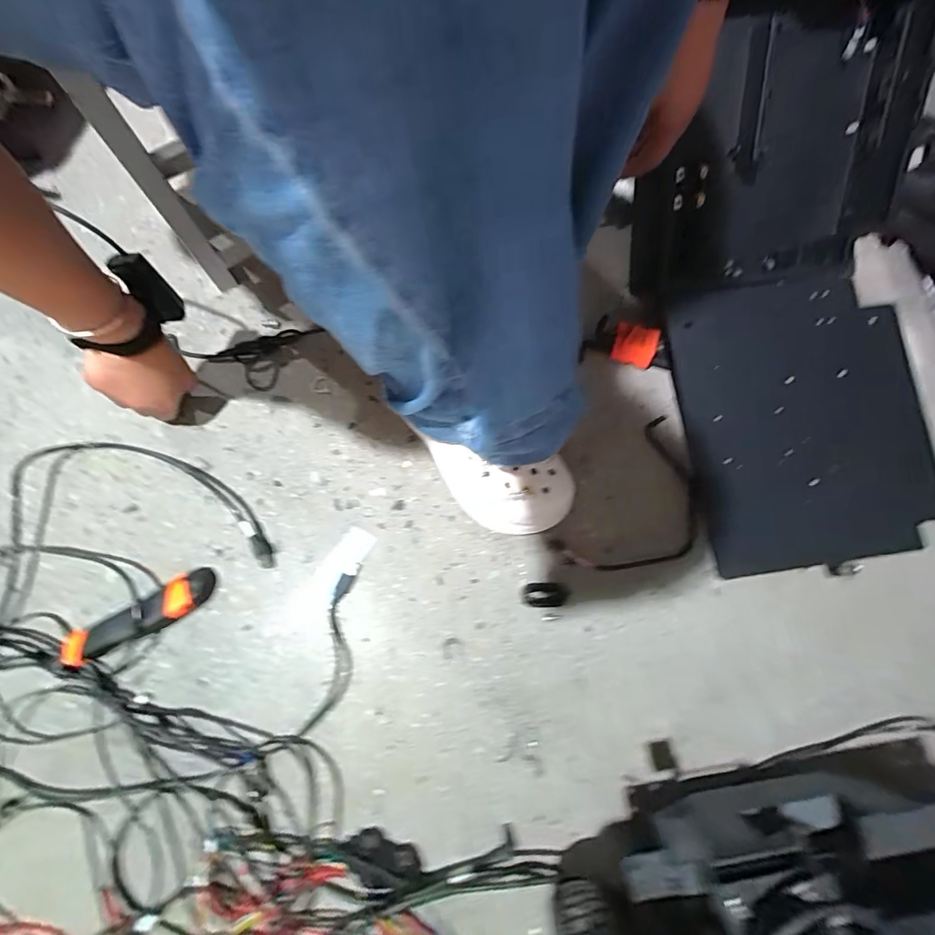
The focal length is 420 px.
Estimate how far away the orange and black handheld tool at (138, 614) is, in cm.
43.9
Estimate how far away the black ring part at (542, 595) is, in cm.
47.0
